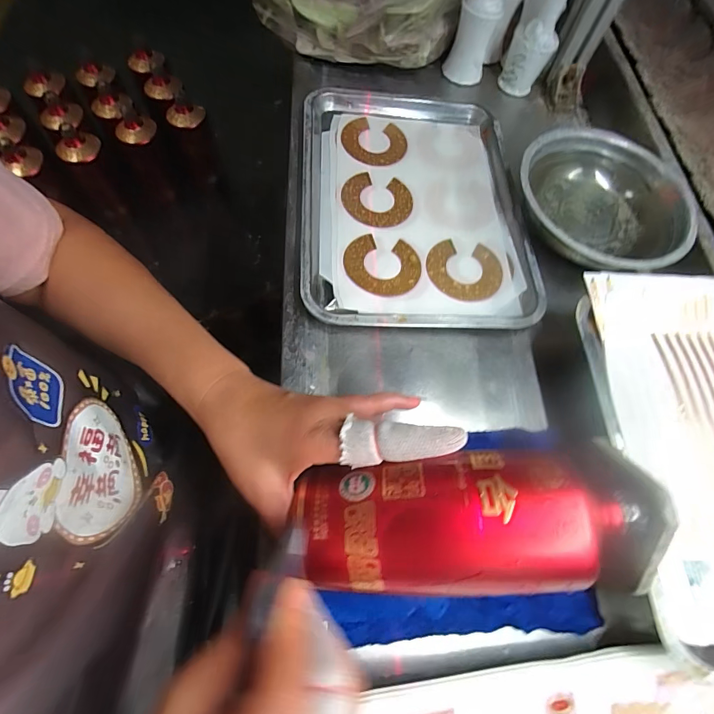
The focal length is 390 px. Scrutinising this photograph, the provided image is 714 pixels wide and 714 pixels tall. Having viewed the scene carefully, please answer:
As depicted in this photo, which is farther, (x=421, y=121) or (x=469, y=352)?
(x=421, y=121)

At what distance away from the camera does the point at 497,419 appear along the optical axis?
37.0cm

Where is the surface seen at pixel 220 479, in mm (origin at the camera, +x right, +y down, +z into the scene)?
(-122, 109, 348)

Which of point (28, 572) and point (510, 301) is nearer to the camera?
point (28, 572)

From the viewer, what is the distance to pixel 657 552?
0.23 metres

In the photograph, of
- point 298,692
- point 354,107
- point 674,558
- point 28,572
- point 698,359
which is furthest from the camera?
point 354,107

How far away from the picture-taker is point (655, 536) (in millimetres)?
230

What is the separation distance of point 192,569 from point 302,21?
649mm

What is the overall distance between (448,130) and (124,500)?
56.3 centimetres

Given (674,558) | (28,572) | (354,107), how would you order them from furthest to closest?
(354,107), (674,558), (28,572)

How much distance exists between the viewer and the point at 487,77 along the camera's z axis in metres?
0.59

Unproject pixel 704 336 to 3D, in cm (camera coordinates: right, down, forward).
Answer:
(32.7, -1.9, 36.5)

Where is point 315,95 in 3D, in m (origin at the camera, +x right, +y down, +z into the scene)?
(-0.053, -0.334, 0.497)

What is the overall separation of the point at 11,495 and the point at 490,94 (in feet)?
2.38

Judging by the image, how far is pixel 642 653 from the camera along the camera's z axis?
0.28 meters

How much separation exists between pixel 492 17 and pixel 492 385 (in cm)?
52.6

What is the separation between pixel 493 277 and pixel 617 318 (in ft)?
0.41

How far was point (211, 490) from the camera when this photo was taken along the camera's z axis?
34.5 centimetres

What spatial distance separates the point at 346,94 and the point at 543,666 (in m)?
0.64

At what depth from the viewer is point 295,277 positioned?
1.284ft

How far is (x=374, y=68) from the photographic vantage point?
550mm

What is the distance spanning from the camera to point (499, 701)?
0.879 ft

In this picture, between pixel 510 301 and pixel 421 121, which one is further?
pixel 421 121
